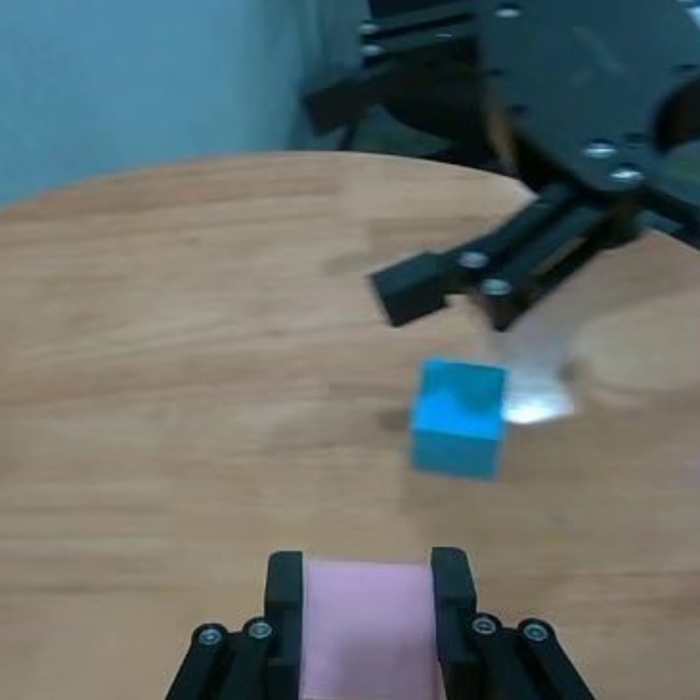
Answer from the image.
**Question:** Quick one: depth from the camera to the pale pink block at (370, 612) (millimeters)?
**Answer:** 166 millimeters

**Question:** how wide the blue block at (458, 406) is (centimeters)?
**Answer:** 3.1 centimeters

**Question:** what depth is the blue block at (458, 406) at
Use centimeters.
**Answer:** 25.9 centimeters

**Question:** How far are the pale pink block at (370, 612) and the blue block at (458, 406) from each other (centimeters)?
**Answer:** 10.7 centimeters

